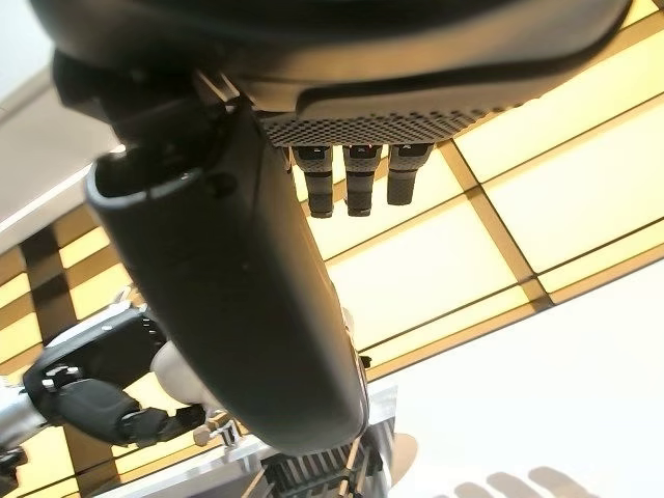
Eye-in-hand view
(1) Tell me the distance from the viewpoint to the spot at (x=138, y=109). No need to be exact.
Solution: 0.05 m
(2) Camera distance of the spot at (x=465, y=111)? No need to be exact.
Solution: 0.06 m
(3) I want to know how far the spot at (x=316, y=267) is from the camera. No need to be exact.
Solution: 0.07 m
(4) Find which of the spot at (x=569, y=40) and the spot at (x=316, y=418) lies farther from the camera.
Solution: the spot at (x=316, y=418)
(5) What distance is the spot at (x=158, y=301) from the camera at? No need to be exact.
Solution: 0.05 m
(6) The spot at (x=252, y=140) is how far from the camera? No need to be exact.
Solution: 0.05 m
